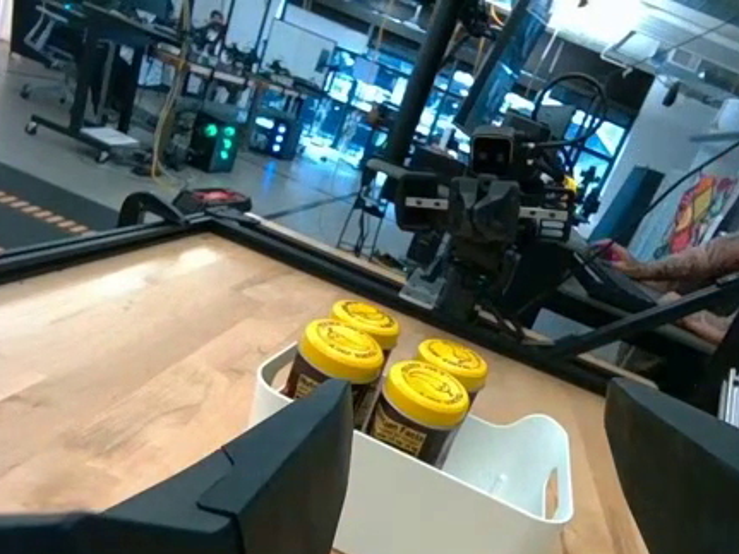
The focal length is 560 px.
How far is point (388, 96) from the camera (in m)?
4.61
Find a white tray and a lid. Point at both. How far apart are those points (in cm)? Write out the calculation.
White tray: at (448, 529), depth ≈ 29.9 cm
Lid: at (426, 393), depth ≈ 29.8 cm
Gap in the image plane ≈ 7.4 cm
Depth gap = 29.9 - 29.8 = 0.1 cm
Straight-line distance = √(gap in the image plane² + depth gap²) = √(7.4² + 0.1²) = 7.4 cm
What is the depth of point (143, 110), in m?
4.52
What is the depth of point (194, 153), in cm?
445.7
